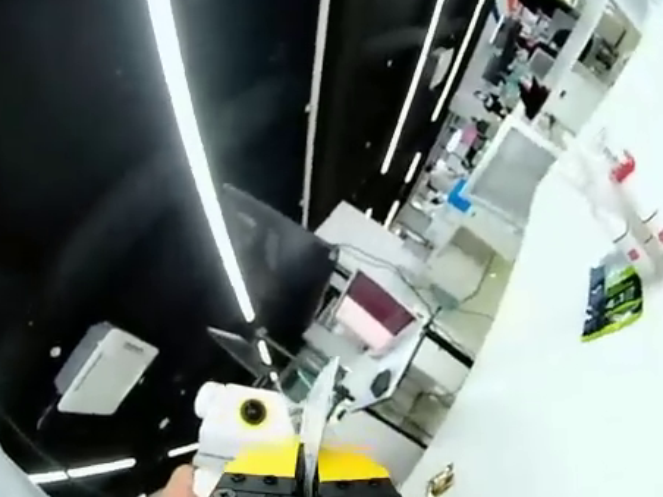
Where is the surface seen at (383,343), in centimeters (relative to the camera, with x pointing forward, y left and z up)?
(100.5, -18.0, -31.7)

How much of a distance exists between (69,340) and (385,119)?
5.129 meters

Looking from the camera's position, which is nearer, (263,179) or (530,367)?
(530,367)

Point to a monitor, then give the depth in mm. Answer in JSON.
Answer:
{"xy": [368, 327], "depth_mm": 1011}

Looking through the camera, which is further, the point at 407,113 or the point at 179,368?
the point at 407,113

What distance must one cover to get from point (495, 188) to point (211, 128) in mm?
2132

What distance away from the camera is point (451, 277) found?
3659 mm

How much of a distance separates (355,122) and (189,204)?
265.0 centimetres

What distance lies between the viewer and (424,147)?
5.949 m

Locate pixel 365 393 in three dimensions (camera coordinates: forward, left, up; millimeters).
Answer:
(885, -115, -446)

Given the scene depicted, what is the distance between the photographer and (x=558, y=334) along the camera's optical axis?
1.250 feet

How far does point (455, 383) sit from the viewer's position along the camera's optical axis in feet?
6.369

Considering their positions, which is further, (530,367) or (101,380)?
(101,380)

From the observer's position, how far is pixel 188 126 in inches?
68.53

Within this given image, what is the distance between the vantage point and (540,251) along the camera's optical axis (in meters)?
0.650

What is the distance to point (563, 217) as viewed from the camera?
0.603 meters

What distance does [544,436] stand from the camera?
258mm

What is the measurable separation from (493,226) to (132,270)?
3.307 metres
